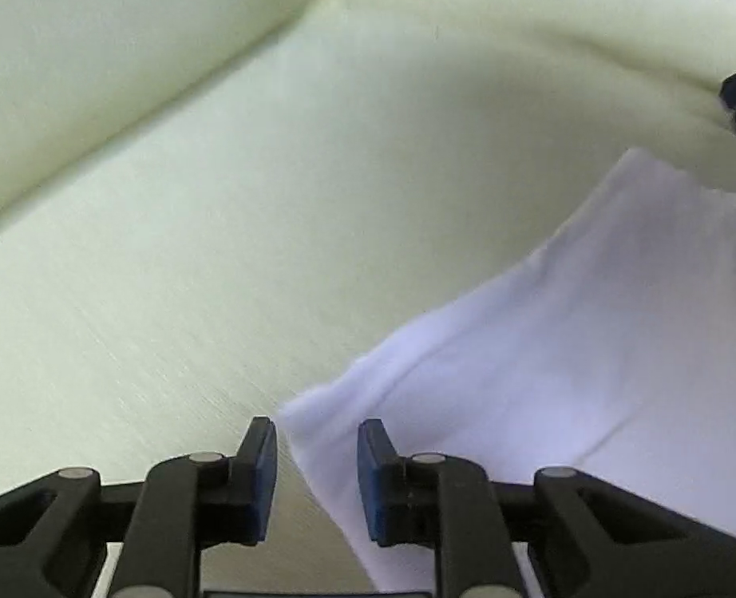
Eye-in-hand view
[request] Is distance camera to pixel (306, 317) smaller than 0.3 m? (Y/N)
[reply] Y.
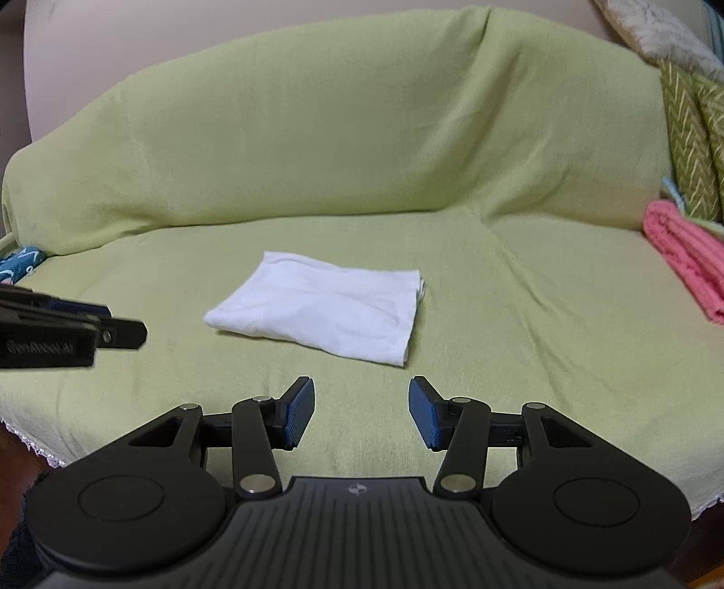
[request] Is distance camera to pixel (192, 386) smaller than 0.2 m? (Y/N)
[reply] N.
